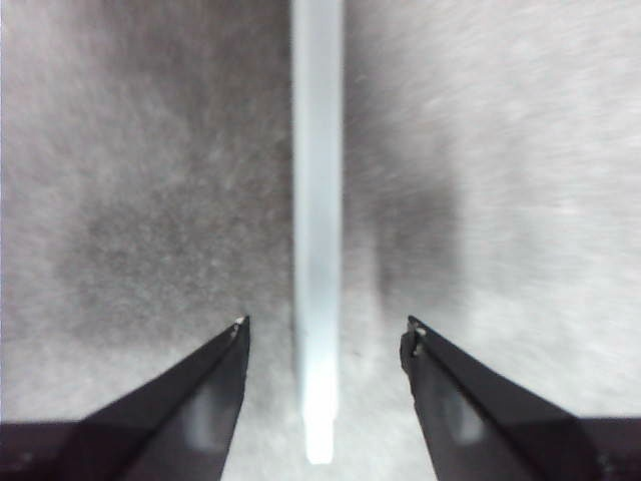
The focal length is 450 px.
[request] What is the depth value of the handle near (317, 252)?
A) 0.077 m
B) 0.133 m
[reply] B
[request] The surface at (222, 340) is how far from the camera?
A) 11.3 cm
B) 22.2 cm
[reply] A
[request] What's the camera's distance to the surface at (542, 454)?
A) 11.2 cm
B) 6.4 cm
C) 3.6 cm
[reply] B
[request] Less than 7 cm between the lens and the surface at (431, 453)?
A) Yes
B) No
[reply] B
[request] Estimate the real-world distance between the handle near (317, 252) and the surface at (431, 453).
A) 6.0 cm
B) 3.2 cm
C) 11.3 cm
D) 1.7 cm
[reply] A
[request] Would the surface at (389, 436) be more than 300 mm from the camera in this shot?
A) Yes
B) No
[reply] B
